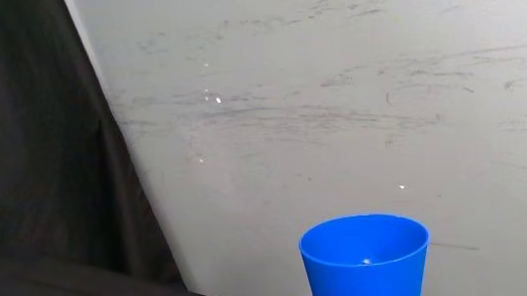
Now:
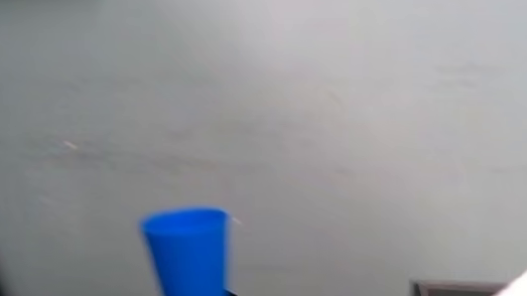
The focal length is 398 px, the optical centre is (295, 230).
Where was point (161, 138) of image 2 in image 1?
[313, 87]
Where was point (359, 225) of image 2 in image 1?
out of view
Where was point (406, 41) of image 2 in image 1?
out of view
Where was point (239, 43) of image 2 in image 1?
out of view
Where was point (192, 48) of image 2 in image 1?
out of view
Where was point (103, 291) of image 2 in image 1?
[255, 251]
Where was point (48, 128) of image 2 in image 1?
[198, 84]
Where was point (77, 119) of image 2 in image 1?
[223, 71]
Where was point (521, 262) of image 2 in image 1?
out of view
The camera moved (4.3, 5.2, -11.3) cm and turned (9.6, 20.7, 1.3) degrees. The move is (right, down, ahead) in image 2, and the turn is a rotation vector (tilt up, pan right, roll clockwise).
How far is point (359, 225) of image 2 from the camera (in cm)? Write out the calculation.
Same point in image 1: out of view, so can't triangulate
Estimated depth ≈ 67.3 cm
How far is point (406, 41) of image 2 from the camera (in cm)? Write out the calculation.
Same point in image 1: out of view, so can't triangulate
Estimated depth ≈ 56.5 cm
